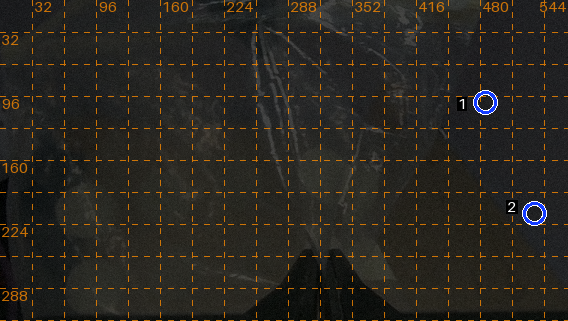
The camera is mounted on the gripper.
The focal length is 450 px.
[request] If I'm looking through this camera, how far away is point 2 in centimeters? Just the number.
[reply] 77.5
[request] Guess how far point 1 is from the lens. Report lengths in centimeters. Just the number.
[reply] 88.3
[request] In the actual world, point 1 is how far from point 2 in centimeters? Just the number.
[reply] 24.7
